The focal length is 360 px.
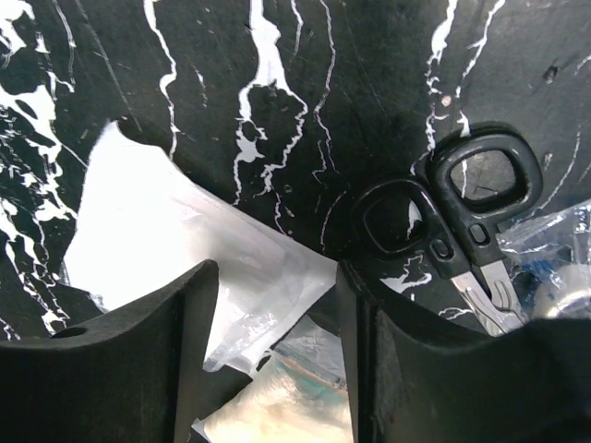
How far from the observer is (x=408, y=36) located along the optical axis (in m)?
0.10

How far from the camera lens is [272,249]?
14.9 cm

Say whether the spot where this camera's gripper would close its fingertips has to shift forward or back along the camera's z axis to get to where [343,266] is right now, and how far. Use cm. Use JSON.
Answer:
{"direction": "back", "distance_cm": 1.8}

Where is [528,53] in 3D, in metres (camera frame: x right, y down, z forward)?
(0.065, -0.048, 0.100)

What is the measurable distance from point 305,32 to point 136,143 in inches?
2.96

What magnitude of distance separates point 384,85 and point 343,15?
2.4cm

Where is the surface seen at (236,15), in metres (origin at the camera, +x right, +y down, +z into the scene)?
(-0.018, -0.064, 0.111)

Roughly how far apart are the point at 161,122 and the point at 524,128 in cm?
12.3

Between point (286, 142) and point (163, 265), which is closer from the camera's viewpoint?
point (286, 142)

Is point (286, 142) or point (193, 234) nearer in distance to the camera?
point (286, 142)

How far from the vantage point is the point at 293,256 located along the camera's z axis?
0.492ft

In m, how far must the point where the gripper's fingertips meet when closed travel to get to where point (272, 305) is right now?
0.02

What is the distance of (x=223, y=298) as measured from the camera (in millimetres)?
164

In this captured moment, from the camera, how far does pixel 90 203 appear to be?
0.501 ft

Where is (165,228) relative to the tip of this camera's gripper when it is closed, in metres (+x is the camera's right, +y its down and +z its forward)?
(-0.046, -0.015, 0.002)

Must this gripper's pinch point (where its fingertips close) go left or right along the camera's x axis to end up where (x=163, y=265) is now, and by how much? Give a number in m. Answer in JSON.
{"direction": "left", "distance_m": 0.050}

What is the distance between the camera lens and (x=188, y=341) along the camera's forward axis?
0.330ft

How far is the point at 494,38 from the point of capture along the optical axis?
10.0 cm

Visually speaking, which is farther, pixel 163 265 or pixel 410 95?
pixel 163 265

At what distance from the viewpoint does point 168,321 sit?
0.09 m

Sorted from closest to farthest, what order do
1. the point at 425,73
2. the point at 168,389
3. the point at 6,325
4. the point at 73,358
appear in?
the point at 73,358 < the point at 168,389 < the point at 425,73 < the point at 6,325

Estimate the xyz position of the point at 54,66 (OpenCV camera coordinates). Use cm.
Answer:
(-8.9, -5.8, 13.3)

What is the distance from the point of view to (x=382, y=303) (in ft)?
0.31

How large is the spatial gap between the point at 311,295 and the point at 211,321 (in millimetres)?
45

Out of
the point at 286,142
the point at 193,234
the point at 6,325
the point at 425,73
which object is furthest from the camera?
the point at 6,325

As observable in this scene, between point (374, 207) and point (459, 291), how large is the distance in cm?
5.0
